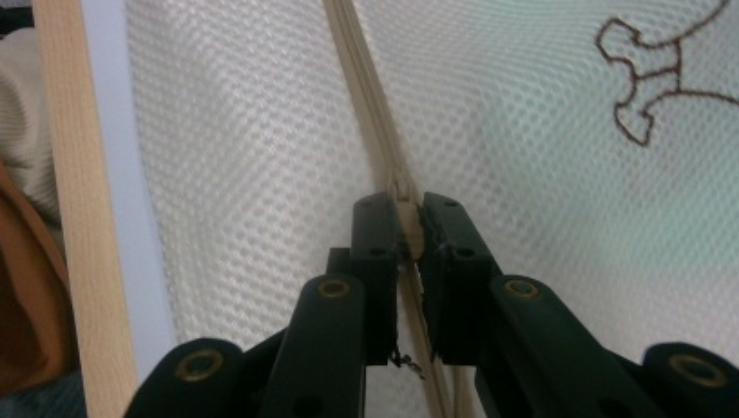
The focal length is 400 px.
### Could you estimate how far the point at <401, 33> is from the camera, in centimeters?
15.6 centimeters.

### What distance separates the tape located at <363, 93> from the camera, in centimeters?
13.7 centimeters.

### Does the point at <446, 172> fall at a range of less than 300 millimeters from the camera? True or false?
True.

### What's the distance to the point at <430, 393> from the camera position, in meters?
0.095 meters.

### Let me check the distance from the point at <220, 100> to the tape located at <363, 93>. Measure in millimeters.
52 millimeters.

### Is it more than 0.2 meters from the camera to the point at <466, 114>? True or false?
False.

